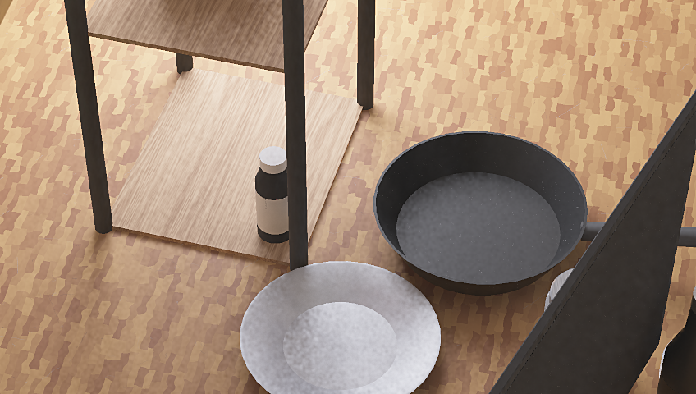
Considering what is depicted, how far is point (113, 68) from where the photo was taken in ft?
7.529

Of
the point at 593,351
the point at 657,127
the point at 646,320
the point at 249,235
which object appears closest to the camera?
the point at 593,351

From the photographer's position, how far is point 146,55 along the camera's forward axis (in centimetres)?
231.2

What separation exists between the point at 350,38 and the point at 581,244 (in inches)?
17.32

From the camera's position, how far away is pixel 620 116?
7.336 feet

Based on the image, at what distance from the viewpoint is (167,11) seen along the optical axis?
1.916m

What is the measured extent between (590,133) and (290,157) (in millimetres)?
456

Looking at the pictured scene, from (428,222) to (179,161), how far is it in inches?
12.04

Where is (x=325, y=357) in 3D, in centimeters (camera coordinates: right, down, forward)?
(-2.4, 17.1, 196.6)

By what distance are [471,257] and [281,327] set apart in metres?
0.234

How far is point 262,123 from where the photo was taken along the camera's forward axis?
7.276 feet

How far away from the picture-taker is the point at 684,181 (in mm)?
1672

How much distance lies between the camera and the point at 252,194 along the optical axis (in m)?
2.133

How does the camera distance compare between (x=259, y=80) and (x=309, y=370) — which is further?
(x=259, y=80)

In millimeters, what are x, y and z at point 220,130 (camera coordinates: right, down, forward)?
(-152, -79, 2209)

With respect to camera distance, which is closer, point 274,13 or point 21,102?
point 274,13

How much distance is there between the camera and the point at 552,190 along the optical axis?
2.123m

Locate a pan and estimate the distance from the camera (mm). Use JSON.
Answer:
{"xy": [483, 212], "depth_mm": 2117}
